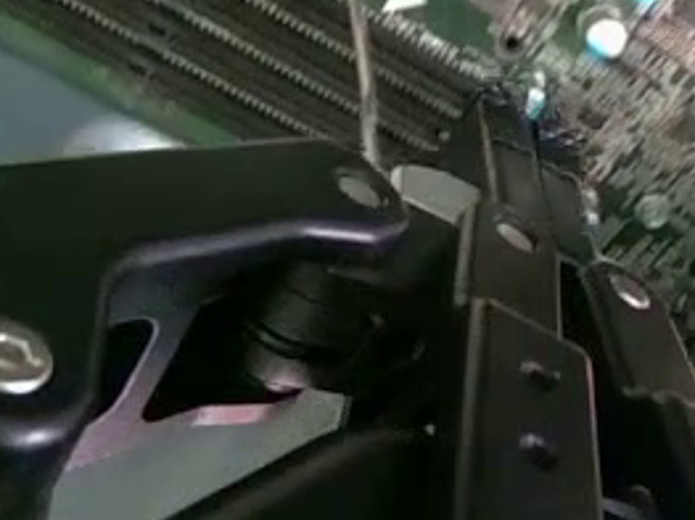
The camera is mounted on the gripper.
### In terms of depth, which comes first from the camera: point (x=453, y=183) or point (x=482, y=1)? Tell me briefly.
Point (x=453, y=183).

### Is point (x=27, y=310) further away from the camera than point (x=408, y=93)?
no

### what depth is point (x=601, y=27) at
Tell me briefly.
Roughly 7.8 in from the viewpoint.

### Looking at this photo, what's the depth of point (x=260, y=183)? Tell me briefly.
4.1 in, roughly.

